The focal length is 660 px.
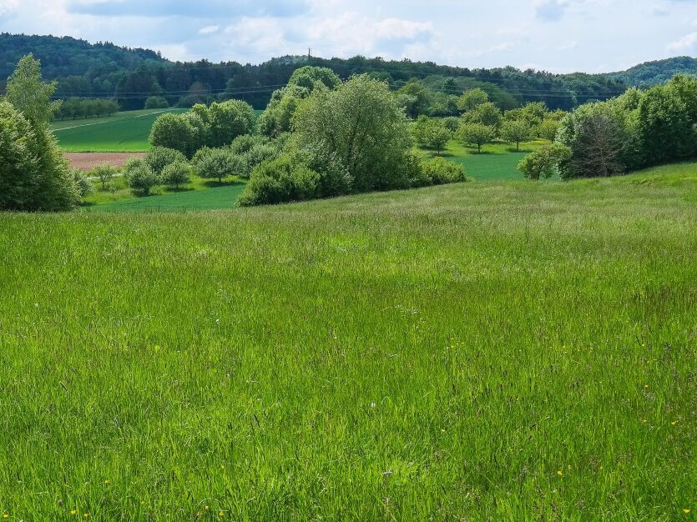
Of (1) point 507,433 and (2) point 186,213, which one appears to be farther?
(2) point 186,213

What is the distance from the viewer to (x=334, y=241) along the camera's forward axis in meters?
15.7

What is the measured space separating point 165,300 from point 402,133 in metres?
62.9

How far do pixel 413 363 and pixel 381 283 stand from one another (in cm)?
428

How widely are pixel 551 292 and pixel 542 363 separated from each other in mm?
3816

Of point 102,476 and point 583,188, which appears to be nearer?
point 102,476

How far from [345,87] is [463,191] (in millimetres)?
23583

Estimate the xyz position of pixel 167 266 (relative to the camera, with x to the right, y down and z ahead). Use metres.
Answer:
(-3.23, 0.10, 11.26)

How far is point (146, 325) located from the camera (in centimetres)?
759

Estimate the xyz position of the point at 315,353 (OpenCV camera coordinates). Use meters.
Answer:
(-0.39, 1.00, 7.13)

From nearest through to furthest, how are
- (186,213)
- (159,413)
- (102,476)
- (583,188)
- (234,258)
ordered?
(102,476), (159,413), (234,258), (186,213), (583,188)

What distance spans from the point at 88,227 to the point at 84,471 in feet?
41.6

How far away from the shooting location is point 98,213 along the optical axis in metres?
23.1

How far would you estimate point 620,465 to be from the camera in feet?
16.7

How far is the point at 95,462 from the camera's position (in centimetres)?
429

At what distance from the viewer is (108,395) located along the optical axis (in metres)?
5.42

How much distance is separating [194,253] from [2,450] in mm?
8431

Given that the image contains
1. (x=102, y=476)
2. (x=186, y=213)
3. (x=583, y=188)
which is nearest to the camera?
(x=102, y=476)

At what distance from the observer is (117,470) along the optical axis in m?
4.23

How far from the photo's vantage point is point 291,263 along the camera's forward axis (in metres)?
12.5

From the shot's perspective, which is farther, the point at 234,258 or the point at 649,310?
the point at 234,258

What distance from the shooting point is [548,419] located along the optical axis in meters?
5.82

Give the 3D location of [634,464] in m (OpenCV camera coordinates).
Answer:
(1.97, 1.44, 5.11)
